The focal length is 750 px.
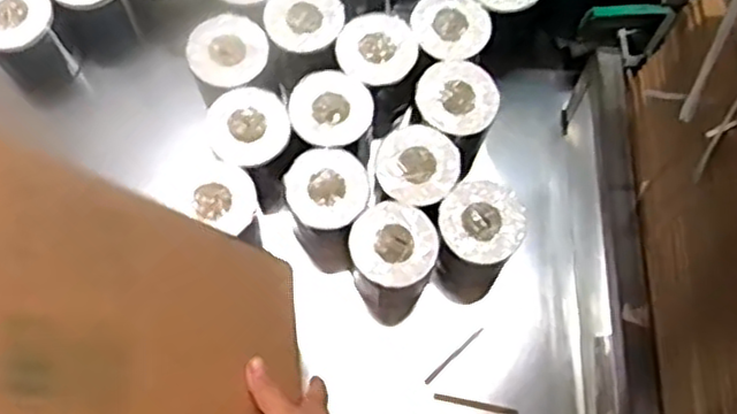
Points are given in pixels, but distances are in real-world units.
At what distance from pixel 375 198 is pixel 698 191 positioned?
32.3 cm

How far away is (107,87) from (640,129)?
0.679 m

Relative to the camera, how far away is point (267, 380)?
0.595 metres

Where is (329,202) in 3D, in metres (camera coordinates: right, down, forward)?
(-0.042, -0.004, 0.816)

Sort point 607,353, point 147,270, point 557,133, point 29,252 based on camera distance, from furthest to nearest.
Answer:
point 557,133 → point 607,353 → point 147,270 → point 29,252

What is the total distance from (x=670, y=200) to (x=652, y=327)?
0.122 meters

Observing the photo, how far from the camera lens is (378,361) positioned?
0.868 meters

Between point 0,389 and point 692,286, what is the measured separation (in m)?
0.550

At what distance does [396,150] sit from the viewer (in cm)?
83.0

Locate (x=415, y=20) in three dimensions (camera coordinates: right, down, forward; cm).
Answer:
(5.4, -21.8, 87.6)

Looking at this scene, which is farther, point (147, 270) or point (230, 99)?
point (230, 99)

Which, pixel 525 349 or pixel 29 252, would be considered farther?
pixel 525 349

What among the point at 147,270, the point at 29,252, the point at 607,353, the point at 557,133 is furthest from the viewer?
the point at 557,133

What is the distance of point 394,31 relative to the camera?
34.33 inches

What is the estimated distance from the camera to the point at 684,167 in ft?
2.270

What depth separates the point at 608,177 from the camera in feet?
2.564

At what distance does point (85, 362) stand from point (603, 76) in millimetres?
597

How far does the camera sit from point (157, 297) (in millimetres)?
531

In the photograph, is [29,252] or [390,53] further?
[390,53]

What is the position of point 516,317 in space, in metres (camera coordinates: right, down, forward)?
(0.177, 0.133, 0.900)

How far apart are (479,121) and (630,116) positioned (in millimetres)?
160

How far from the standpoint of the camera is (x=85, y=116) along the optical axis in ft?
3.347

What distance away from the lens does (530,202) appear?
96.1 centimetres
